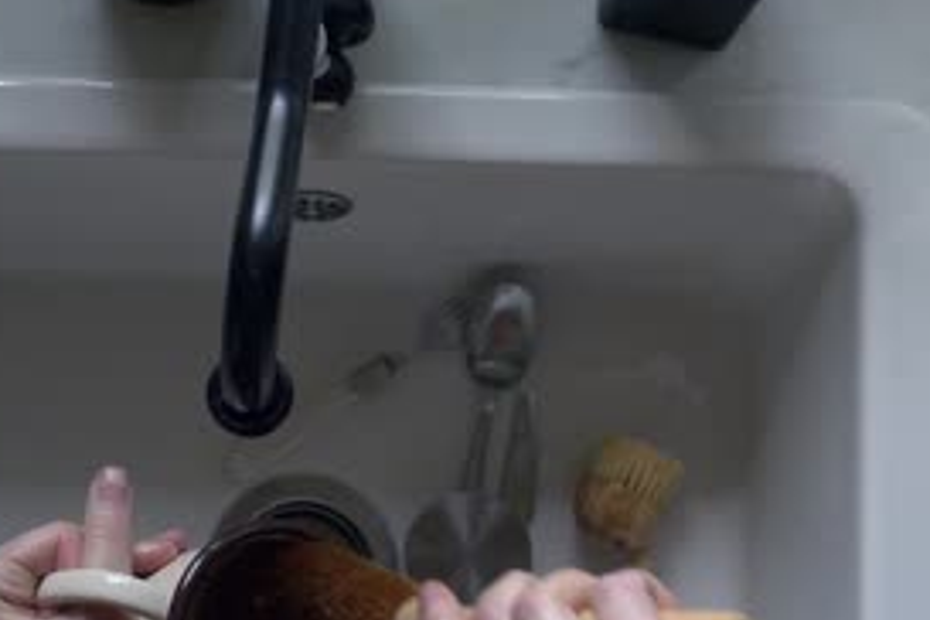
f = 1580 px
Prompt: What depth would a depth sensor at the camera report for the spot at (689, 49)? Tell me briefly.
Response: The depth is 75.4 cm.

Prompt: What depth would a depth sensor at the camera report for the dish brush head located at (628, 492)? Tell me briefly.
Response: The depth is 85.4 cm.

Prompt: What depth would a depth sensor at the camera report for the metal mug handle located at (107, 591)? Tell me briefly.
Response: The depth is 61.9 cm.

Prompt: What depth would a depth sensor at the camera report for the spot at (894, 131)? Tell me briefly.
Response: The depth is 74.1 cm.

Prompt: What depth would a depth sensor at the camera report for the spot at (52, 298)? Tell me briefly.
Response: The depth is 90.2 cm.

